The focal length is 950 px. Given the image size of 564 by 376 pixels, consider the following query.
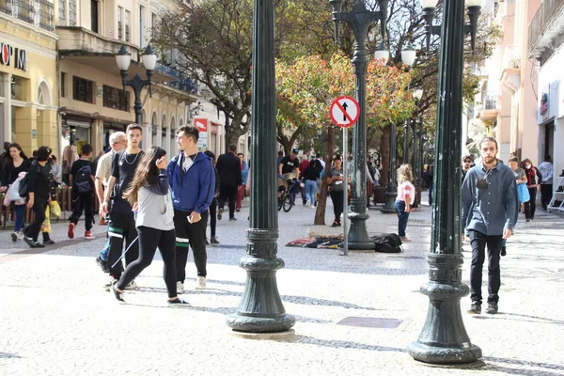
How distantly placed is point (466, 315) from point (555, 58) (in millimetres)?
24930

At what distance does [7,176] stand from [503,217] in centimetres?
1189

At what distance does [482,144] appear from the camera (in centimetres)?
927

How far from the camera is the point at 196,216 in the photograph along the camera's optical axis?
389 inches

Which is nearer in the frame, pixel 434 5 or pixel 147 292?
pixel 147 292

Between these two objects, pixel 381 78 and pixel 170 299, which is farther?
pixel 381 78

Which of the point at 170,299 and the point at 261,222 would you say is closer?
the point at 261,222

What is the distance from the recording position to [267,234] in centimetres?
758

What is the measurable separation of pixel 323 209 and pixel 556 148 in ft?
46.1

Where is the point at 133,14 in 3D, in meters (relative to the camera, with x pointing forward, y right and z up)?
(40.53, -6.33, 7.42)

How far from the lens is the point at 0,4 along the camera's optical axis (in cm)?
2656

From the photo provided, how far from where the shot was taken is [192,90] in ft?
169

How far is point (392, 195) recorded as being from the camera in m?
28.2

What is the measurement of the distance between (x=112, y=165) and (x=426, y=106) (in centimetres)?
3161

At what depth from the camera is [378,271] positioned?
12.7 meters

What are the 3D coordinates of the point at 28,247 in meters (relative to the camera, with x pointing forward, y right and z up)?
(15.26, -4.08, -0.96)

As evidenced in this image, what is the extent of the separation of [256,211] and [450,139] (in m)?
1.78

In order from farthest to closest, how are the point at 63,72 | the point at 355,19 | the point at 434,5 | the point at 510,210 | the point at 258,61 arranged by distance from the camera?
the point at 63,72 → the point at 434,5 → the point at 355,19 → the point at 510,210 → the point at 258,61

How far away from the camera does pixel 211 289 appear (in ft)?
34.3

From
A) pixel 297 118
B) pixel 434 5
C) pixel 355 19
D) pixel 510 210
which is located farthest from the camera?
pixel 297 118

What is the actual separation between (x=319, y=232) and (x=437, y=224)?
1291 cm

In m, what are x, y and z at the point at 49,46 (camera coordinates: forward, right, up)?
(30.86, -7.57, 4.61)

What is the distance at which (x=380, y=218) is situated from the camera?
83.6 ft
